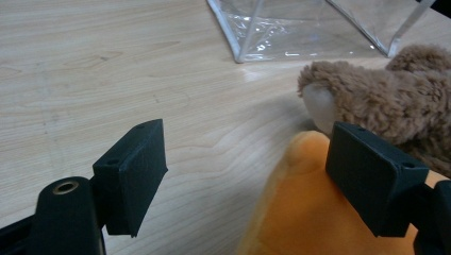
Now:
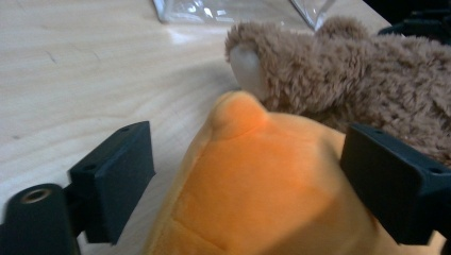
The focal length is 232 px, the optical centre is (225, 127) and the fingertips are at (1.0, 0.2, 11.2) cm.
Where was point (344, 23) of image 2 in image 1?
[424, 52]
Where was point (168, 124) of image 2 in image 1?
[246, 154]
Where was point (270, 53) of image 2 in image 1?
[344, 91]
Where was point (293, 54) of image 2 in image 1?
[368, 91]
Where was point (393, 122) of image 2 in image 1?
out of view
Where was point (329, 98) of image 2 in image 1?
[409, 131]
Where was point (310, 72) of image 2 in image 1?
[387, 108]
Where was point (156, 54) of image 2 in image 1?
[234, 91]
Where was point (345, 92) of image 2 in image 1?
[428, 126]
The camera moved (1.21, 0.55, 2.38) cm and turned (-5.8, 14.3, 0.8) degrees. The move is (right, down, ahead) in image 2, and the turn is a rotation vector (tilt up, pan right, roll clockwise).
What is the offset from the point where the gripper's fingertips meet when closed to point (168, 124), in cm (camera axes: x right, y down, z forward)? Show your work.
Match in image 1: (246, 154)
Lens distortion: small
Corrected for the turn = (246, 154) rotated by (5.8, -14.3, -0.8) degrees = (188, 131)
Parallax in x = 188 - 168 = 20 px
Pixels from centre = 188 - 225 = -37 px
Depth = (focal length · move right - pixels from centre · move ahead) / parallax = (232 · 1.21 - (-37) · 2.38) / 20 = (280.72 - (-88.06)) / 20 = 368.78 / 20 = 18.4 cm
Right of the camera = (x - centre x) · depth / focal length = (168 - 225) · 18.4 / 232 = -4.5 cm
Down from the camera = (y - centre y) · depth / focal length = (124 - 127) · 18.4 / 232 = -0.2 cm
Offset = (right, down, depth) - fingertips = (-4.5, -0.2, 18.4) - (1.0, 0.2, 11.2) = (-5.5, -0.4, 7.2) cm
Would the fingertips close on that exact spot? no
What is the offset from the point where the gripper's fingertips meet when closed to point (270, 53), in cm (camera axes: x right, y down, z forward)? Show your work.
Match in image 1: (344, 91)
Lens distortion: small
Corrected for the turn = (344, 91) rotated by (5.8, -14.3, -0.8) degrees = (279, 70)
Parallax in y = 70 - 53 = 17 px
Pixels from centre = 70 - 127 = -57 px
Depth = (focal length · move down - pixels from centre · move ahead) / parallax = (232 · 0.55 - (-57) · 2.38) / 17 = (127.6 - (-135.66)) / 17 = 263.26 / 17 = 15.5 cm
Right of the camera = (x - centre x) · depth / focal length = (270 - 225) · 15.5 / 232 = 3.0 cm
Down from the camera = (y - centre y) · depth / focal length = (53 - 127) · 15.5 / 232 = -4.9 cm
Offset = (right, down, depth) - fingertips = (3.0, -4.9, 15.5) - (1.0, 0.2, 11.2) = (2.0, -5.1, 4.3) cm
Would the fingertips close on that exact spot? no
